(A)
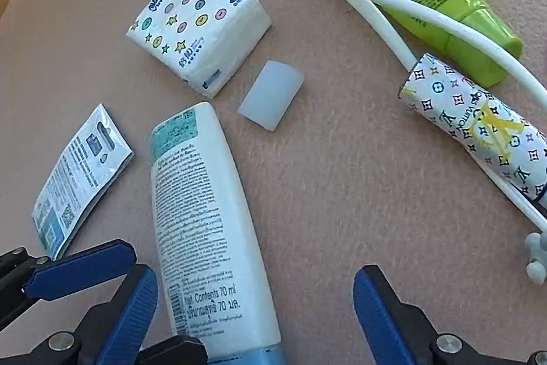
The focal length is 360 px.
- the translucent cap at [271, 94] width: 2.0 centimetres
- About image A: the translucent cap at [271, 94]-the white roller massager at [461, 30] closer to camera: the white roller massager
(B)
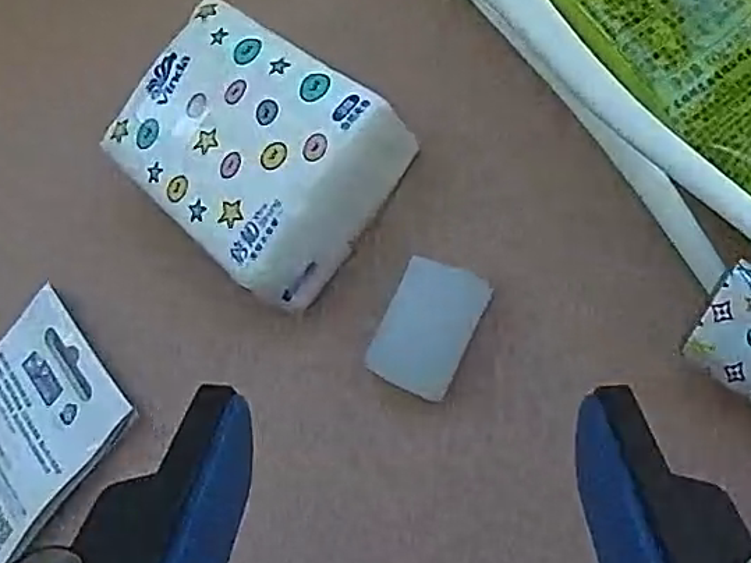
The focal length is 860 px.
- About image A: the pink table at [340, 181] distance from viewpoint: 14.3 centimetres
